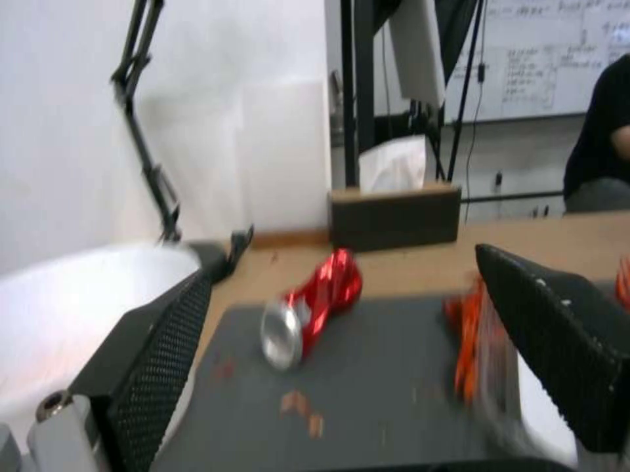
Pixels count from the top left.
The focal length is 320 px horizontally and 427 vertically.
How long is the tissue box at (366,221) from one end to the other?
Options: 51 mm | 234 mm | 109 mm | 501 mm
234 mm
